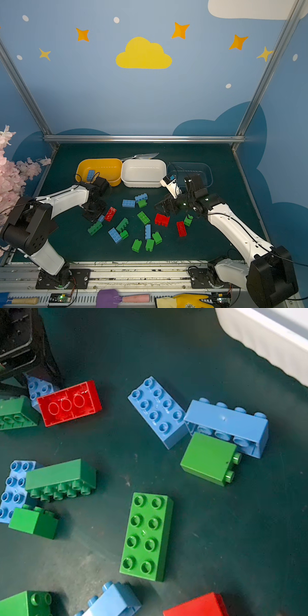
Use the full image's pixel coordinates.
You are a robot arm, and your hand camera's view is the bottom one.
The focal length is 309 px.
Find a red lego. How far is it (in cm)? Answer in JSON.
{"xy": [68, 403], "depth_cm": 34.4}
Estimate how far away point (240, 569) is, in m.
0.233
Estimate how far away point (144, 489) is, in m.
0.288
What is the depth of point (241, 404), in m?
0.280
